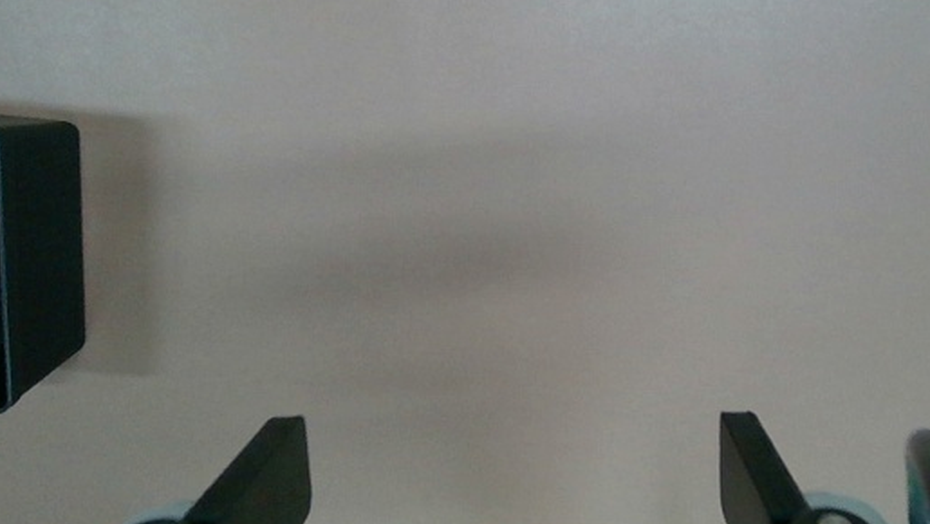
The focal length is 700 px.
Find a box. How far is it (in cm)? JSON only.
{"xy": [29, 261], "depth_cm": 57.8}
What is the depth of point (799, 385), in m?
0.655
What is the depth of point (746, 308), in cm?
64.4
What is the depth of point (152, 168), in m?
0.643
